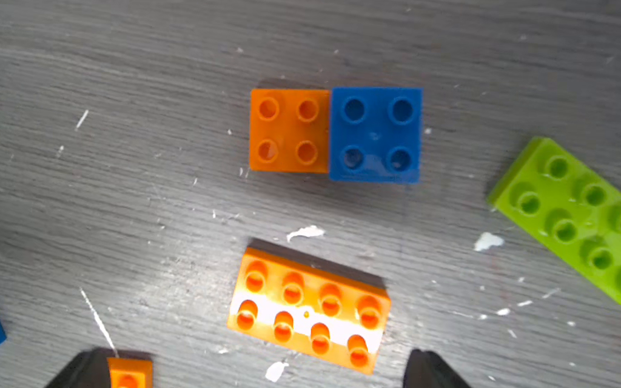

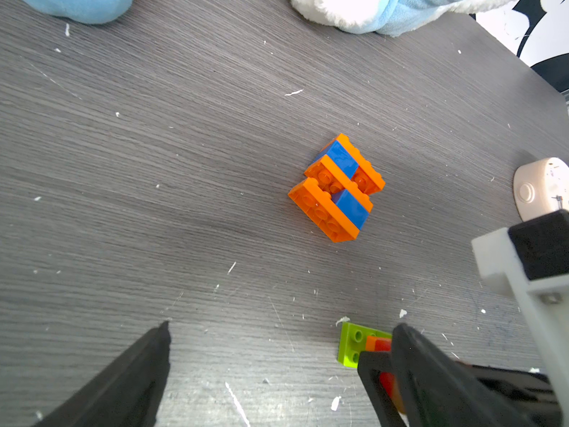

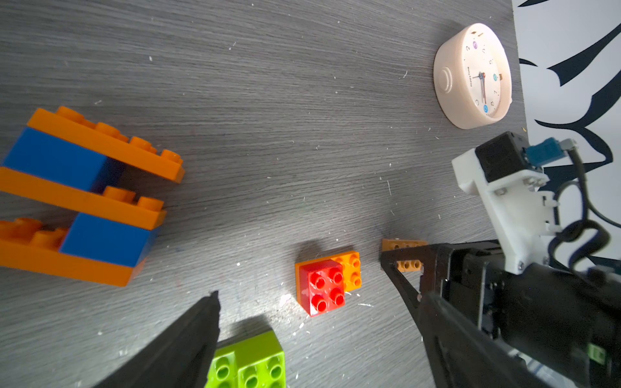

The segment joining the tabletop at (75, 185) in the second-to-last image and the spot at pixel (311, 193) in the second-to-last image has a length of 17 centimetres.
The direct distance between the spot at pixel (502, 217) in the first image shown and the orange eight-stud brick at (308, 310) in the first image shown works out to 9 centimetres.
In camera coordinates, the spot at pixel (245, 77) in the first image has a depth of 17 centimetres.
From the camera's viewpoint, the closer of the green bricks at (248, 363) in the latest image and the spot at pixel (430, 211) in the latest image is the green bricks at (248, 363) in the latest image.
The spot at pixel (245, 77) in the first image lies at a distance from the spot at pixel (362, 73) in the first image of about 5 centimetres.
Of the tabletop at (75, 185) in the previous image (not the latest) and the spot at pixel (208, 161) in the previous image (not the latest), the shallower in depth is the tabletop at (75, 185) in the previous image (not the latest).
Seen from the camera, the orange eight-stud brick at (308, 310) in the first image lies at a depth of 18 centimetres.
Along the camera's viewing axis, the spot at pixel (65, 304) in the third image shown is 12 centimetres out.
